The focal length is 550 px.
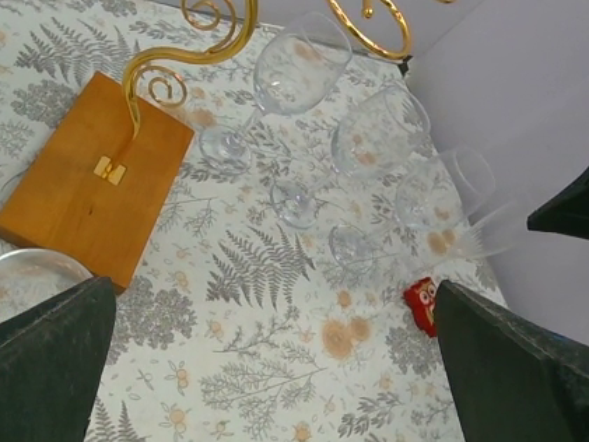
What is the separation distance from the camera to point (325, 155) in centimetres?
76.1

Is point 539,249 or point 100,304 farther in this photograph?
point 539,249

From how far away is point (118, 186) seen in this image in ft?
1.69

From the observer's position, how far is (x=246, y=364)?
0.53 meters

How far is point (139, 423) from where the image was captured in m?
0.44

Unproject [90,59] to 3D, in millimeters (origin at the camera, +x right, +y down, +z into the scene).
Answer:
(-223, -176, 591)

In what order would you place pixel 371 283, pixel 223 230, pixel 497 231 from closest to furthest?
pixel 223 230
pixel 371 283
pixel 497 231

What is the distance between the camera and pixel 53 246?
0.45 meters

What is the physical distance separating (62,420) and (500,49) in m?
0.97

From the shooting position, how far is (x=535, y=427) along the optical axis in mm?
92

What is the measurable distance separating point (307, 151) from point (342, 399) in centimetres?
32.5

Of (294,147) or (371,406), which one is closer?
(371,406)

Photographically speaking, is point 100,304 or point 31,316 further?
point 100,304

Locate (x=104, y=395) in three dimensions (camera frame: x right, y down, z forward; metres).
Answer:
(-0.155, 0.141, 0.439)

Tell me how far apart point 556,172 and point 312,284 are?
0.46 meters

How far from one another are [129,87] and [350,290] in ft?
1.18

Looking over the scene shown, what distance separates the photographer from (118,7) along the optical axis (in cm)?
65.5

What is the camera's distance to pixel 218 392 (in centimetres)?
50.0

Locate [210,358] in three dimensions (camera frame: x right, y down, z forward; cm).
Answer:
(-7.9, 12.9, 51.1)

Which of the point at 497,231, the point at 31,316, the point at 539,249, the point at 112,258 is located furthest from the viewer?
the point at 497,231

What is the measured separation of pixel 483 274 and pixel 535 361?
2.643 ft

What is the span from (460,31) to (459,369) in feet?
3.21

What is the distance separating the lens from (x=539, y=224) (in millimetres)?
585
